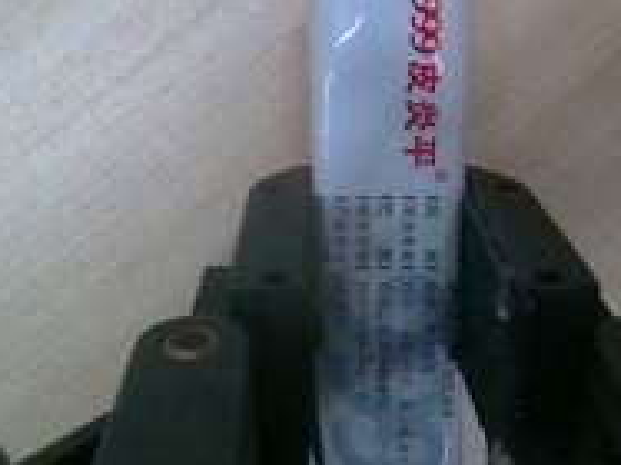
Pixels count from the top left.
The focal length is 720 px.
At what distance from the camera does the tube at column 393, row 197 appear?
around 8.8 centimeters
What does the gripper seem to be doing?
Gripping an ointment tube
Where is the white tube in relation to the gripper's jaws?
The white tube is between the two black gripper jaws.
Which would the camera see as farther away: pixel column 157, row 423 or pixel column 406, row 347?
pixel column 406, row 347
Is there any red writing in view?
Yes, there is.
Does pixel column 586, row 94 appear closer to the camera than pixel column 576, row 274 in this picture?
nope
